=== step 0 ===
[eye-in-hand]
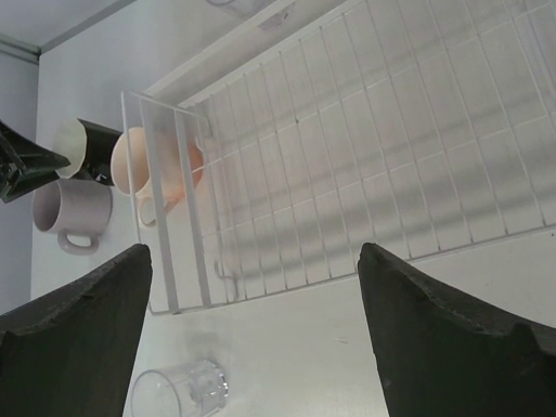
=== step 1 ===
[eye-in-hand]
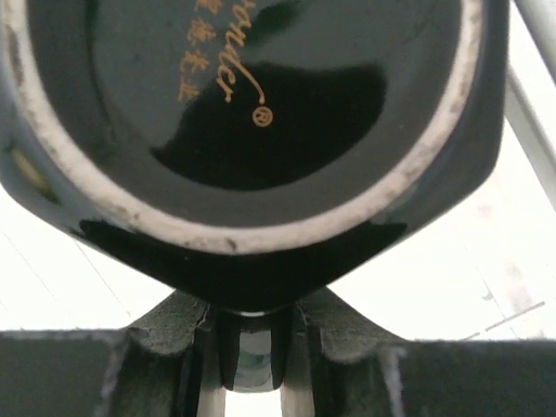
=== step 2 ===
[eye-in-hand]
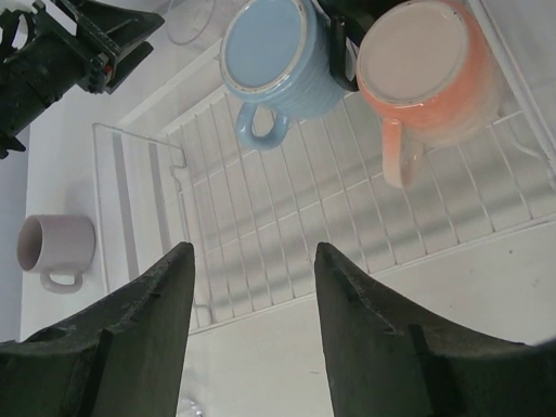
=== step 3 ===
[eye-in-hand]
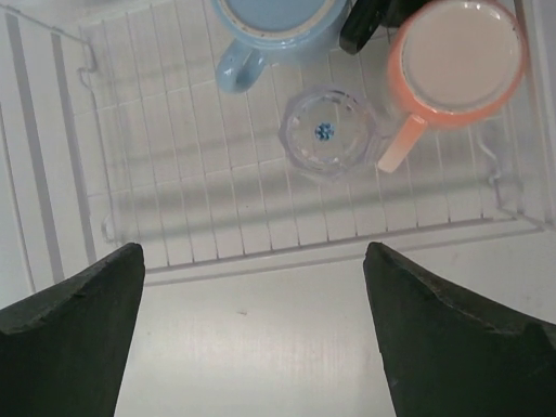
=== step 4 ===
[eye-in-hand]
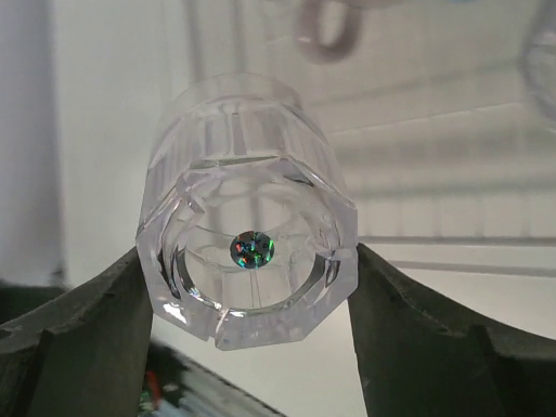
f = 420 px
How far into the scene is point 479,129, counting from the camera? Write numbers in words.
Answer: thirty-one centimetres
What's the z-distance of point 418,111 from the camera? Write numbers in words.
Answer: thirty-three centimetres
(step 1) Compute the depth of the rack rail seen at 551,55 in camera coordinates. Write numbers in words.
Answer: nineteen centimetres
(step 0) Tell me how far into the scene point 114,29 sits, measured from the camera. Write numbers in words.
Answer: seventy-two centimetres
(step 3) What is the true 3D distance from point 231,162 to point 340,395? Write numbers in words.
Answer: twenty-seven centimetres
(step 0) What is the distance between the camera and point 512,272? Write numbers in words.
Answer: thirty-seven centimetres
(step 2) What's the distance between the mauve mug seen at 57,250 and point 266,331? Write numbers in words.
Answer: thirty-seven centimetres
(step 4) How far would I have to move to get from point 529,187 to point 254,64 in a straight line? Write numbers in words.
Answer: twenty-seven centimetres
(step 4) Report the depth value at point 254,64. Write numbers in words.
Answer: forty-three centimetres
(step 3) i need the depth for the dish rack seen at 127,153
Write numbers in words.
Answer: forty-six centimetres
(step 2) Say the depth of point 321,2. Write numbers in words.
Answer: thirty-two centimetres
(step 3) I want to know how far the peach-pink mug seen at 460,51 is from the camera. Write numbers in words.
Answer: twenty-six centimetres
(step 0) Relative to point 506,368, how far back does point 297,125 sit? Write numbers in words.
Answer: forty-three centimetres
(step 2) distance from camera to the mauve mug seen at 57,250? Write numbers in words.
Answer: sixty-three centimetres
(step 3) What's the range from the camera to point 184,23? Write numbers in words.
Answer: forty-three centimetres
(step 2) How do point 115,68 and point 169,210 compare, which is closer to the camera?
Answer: point 115,68
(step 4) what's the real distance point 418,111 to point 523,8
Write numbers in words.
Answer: nine centimetres
